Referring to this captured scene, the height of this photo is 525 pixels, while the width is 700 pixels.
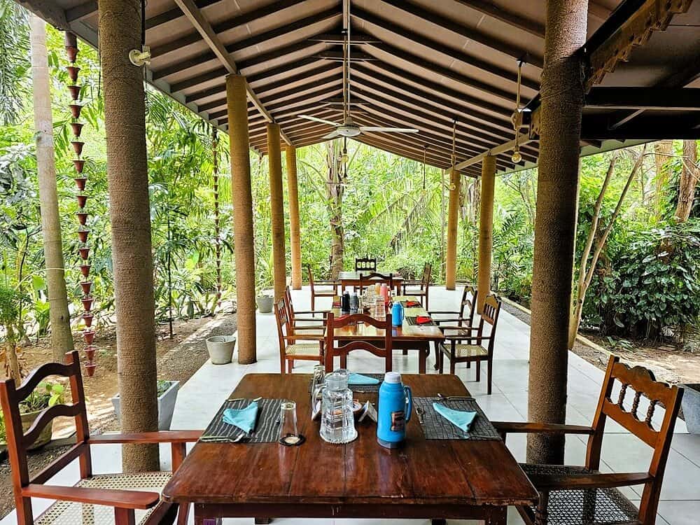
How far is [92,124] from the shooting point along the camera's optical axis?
4395 mm

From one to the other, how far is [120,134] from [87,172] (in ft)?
11.4

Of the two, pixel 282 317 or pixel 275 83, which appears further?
pixel 275 83

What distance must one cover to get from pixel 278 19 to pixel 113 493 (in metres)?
4.40

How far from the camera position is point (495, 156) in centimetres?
778

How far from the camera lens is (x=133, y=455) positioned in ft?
7.20

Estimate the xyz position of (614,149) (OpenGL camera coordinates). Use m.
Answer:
(2.85, 1.22, -4.76)

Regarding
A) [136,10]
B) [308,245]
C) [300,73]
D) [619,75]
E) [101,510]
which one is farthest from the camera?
[308,245]

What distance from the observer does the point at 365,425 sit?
6.08ft

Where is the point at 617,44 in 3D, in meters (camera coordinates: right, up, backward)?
(1.24, 1.01, -2.05)

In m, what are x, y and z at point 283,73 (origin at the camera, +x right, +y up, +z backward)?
(-0.86, 2.45, -5.71)

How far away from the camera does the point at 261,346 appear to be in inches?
224

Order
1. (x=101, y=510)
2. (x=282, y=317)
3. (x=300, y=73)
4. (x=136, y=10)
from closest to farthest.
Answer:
(x=101, y=510) < (x=136, y=10) < (x=282, y=317) < (x=300, y=73)

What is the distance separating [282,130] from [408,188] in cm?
638

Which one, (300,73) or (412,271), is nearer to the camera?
(300,73)

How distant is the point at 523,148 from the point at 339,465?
634 centimetres

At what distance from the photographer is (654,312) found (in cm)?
716

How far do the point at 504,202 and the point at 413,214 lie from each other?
10.0 ft

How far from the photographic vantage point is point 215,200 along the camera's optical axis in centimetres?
711

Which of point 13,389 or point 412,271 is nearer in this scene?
point 13,389

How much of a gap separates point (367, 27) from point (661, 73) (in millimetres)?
3083

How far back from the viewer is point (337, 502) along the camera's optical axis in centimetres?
137

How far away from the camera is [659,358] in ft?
22.6
